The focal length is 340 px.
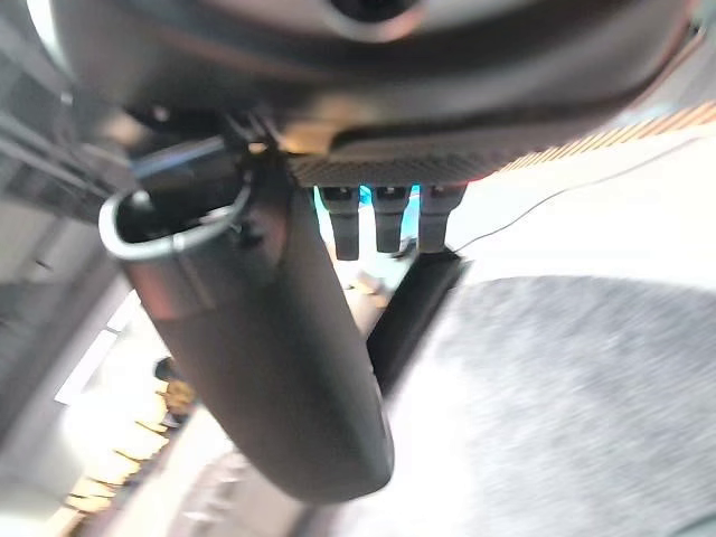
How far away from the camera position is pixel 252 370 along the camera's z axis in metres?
0.059

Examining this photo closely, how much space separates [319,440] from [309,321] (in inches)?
1.29

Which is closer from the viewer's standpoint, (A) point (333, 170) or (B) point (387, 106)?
(B) point (387, 106)

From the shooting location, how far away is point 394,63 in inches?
1.67

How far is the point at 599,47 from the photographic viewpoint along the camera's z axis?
4.3 cm

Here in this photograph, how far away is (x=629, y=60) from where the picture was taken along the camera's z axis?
0.146 feet

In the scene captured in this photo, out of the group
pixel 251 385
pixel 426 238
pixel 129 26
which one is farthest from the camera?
pixel 426 238

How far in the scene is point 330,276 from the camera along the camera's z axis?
0.066 meters

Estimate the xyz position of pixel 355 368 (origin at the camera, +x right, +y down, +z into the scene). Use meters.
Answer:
(0.000, 0.021, 0.076)

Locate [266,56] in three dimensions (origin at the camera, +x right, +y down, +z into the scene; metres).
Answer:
(-0.011, -0.027, 0.042)

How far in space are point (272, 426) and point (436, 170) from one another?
0.200 ft

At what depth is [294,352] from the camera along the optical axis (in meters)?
0.061

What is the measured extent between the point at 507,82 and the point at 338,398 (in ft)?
0.209

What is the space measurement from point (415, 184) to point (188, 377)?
0.059m

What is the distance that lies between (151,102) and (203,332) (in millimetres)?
33

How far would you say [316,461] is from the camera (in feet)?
0.260

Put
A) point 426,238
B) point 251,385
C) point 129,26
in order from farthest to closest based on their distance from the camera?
point 426,238 → point 251,385 → point 129,26

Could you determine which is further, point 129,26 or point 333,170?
point 333,170

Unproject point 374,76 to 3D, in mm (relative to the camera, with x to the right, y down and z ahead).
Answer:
(2, -26, 44)

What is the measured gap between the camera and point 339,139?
5.1 cm

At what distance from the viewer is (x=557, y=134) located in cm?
5.4
